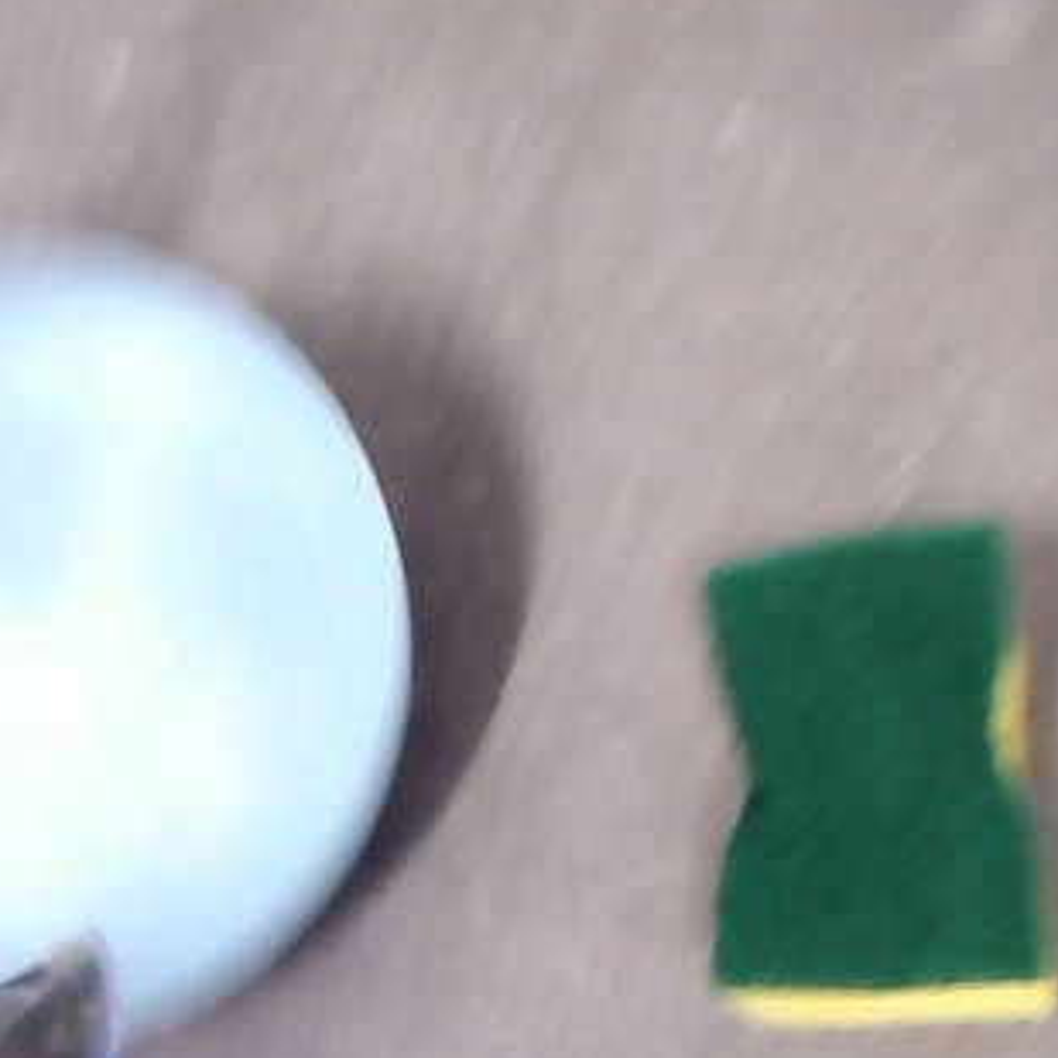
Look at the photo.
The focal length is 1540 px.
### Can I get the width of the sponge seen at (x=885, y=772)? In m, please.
around 0.059m

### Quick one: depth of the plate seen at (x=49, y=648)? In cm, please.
around 43.3cm

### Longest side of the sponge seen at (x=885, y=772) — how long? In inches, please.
around 4.0in

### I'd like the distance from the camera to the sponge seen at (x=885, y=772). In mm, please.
around 315mm

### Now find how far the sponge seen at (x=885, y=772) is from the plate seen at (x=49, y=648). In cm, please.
around 24.6cm

